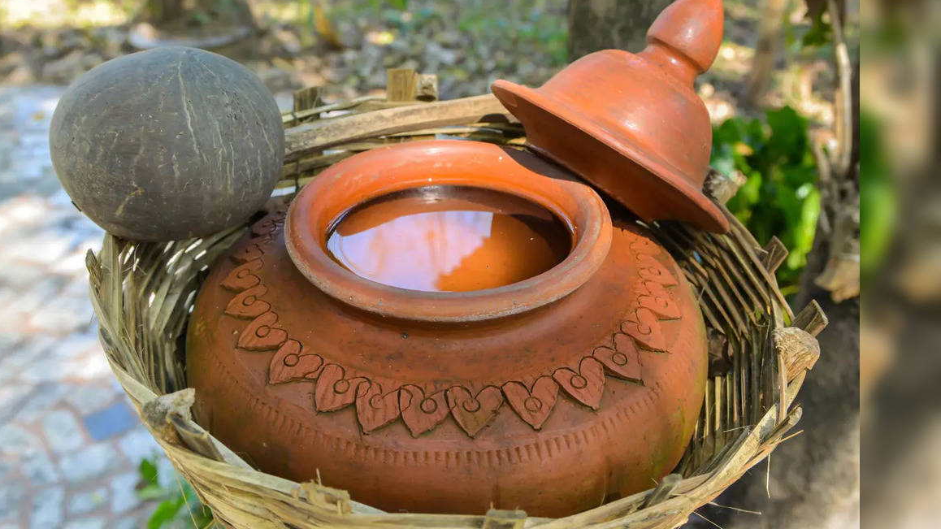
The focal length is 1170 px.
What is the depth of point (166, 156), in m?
0.667
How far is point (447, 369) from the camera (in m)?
0.608
